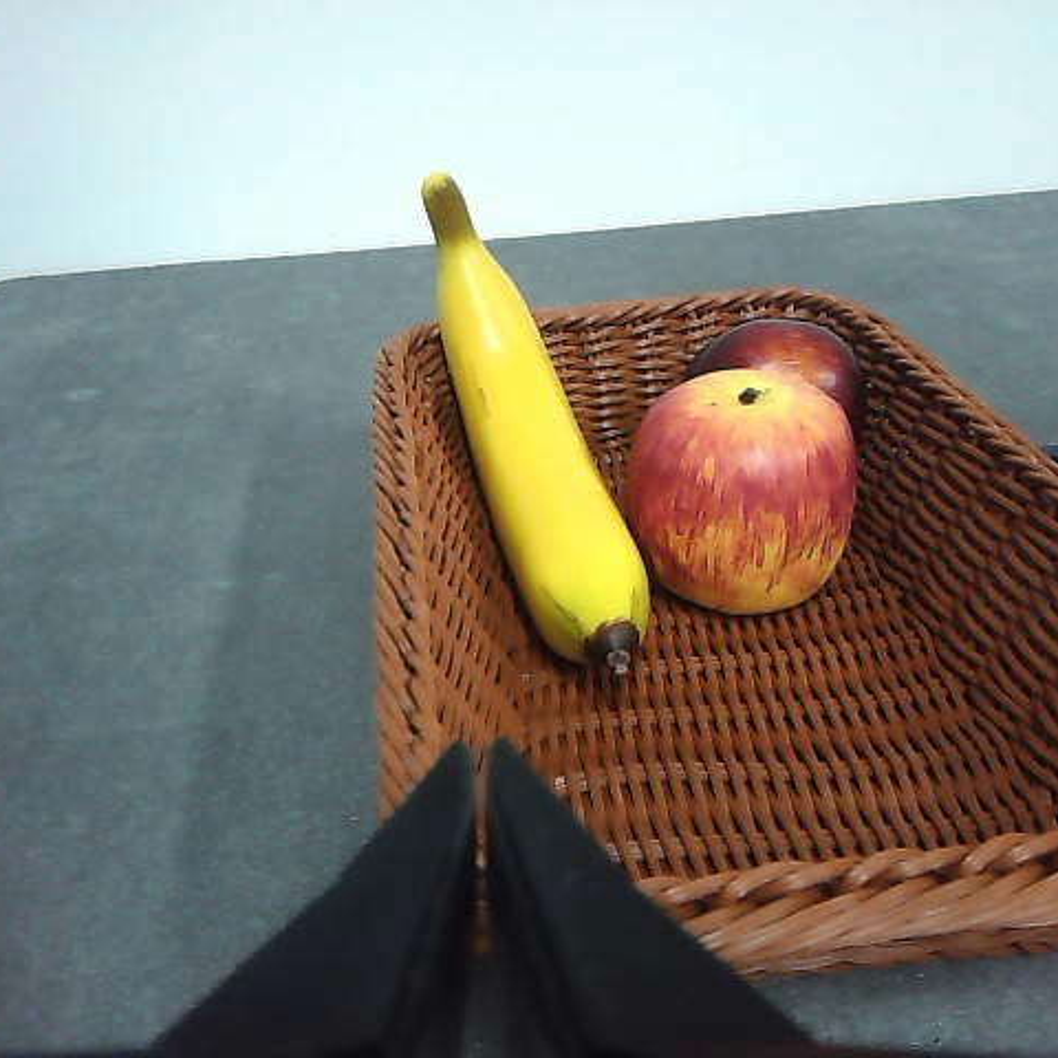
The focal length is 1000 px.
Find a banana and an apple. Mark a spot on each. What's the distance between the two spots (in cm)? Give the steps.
Banana: pixel (569, 549), depth ≈ 28.7 cm
Apple: pixel (741, 472), depth ≈ 28.9 cm
Gap in the image plane ≈ 5.4 cm
Depth gap = 28.9 − 28.7 = 0.2 cm
Total distance = √(gap in the image plane² + depth gap²) = √(5.4² + 0.2²) = 5.4 cm
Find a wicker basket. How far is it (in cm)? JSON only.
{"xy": [909, 765], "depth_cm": 26.6}
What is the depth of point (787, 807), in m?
0.258
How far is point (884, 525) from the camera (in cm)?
33.9
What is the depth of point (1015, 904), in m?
0.176
